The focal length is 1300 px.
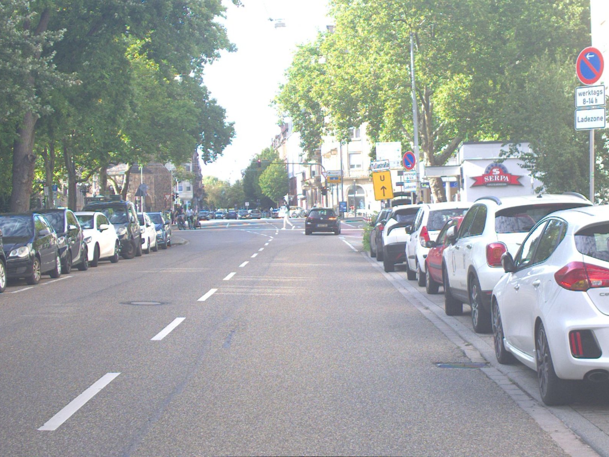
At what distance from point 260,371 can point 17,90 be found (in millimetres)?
23866

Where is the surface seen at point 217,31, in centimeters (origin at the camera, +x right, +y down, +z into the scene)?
(-303, -687, 4568)

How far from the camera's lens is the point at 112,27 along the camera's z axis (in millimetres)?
46686

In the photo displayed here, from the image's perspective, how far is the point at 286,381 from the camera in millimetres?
11207

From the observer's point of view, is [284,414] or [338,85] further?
[338,85]

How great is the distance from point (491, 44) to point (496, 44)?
178 inches

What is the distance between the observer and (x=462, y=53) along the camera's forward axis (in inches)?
3091

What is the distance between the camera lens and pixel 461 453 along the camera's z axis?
7.99 metres

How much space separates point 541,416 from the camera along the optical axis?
9.38 meters

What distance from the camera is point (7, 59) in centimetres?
3451

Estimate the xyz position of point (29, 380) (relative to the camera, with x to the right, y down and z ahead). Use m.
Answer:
(-2.35, 1.29, 11.14)

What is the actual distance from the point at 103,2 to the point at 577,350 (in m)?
39.9

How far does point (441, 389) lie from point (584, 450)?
263 centimetres

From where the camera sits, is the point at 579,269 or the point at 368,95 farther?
the point at 368,95

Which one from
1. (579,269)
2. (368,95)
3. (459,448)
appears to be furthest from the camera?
(368,95)

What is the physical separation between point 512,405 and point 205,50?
3872cm

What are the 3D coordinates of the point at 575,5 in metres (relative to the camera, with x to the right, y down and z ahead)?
(15.80, -12.91, 76.01)

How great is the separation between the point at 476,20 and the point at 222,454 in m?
66.8

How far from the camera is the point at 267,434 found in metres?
8.52

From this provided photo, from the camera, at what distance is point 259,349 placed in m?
13.9

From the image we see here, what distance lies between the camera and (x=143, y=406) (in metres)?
9.75

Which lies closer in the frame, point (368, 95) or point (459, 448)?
point (459, 448)

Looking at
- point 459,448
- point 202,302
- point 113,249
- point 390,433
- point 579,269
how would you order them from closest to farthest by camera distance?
point 459,448
point 390,433
point 579,269
point 202,302
point 113,249
